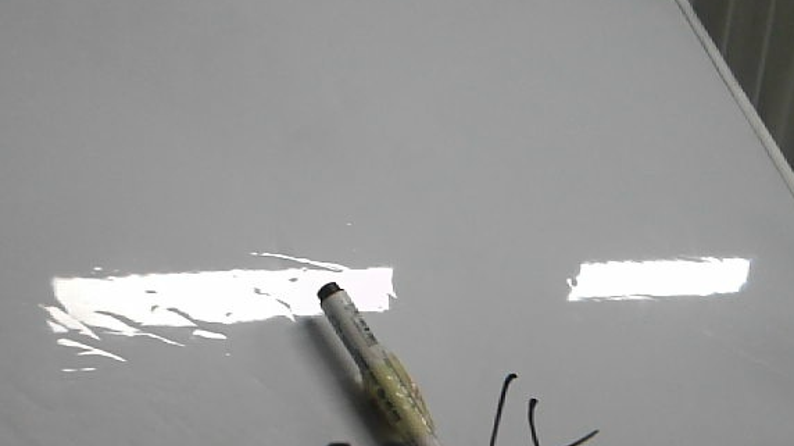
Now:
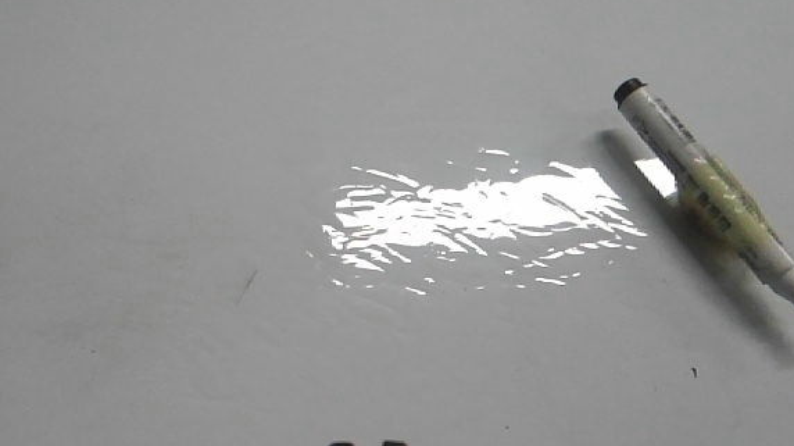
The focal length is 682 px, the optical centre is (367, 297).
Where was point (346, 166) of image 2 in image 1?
[58, 336]
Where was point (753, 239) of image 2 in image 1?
[415, 432]
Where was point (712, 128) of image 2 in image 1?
[394, 326]
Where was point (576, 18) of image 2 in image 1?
[294, 215]
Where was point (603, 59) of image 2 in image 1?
[313, 254]
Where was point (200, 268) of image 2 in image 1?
out of view
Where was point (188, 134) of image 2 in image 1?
out of view
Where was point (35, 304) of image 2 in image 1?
out of view
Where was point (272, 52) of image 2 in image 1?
out of view
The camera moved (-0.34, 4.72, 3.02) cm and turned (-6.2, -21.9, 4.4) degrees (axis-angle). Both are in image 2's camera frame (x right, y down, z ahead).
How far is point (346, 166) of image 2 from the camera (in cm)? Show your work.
Match in image 1: (58, 336)
Lens distortion: small
With the camera's turn undone = (58, 336) rotated by (6.2, 21.9, -4.4) degrees = (338, 273)
Disparity in y = 273 - 166 = 107 px
Pixels from centre = 273 - 297 = -24 px
Depth = (focal length · move down - pixels from centre · move ahead) / disparity = (682 · 4.72 - (-24) · 3.02) / 107 = (3219.04 - (-72.48)) / 107 = 3291.52 / 107 = 30.8 cm
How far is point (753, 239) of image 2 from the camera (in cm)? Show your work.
Match in image 1: (415, 432)
Lens distortion: small
With the camera's turn undone = (415, 432) rotated by (6.2, 21.9, -4.4) degrees = (704, 351)
Disparity in y = 351 - 239 = 112 px
Pixels from centre = 351 - 297 = 54 px
Depth = (focal length · move down - pixels from centre · move ahead) / disparity = (682 · 4.72 - 54 · 3.02) / 112 = (3219.04 - 163.08) / 112 = 3055.96 / 112 = 27.3 cm
